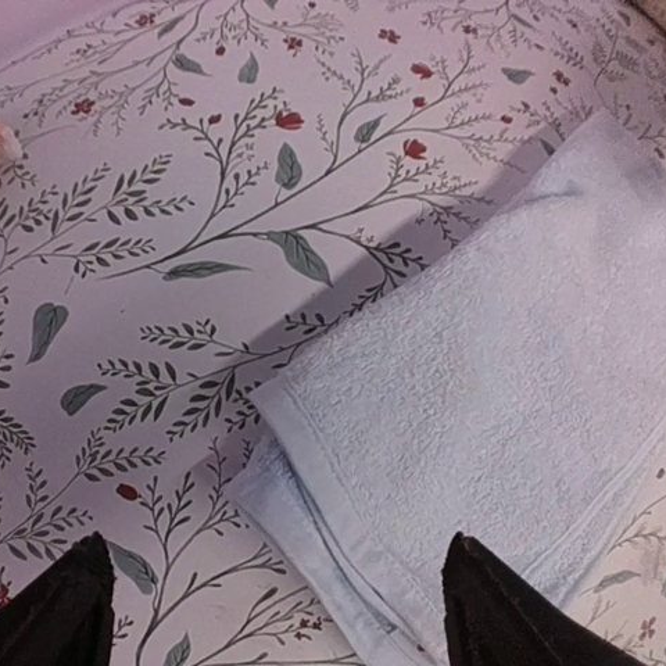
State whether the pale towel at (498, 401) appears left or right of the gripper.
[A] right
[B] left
A
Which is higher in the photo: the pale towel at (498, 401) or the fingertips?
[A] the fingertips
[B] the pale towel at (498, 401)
B
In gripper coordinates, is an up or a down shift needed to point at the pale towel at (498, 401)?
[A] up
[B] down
B
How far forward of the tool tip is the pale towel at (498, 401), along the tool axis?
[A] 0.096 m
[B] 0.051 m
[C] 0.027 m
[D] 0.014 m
A
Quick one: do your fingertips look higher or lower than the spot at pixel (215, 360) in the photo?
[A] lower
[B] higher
A
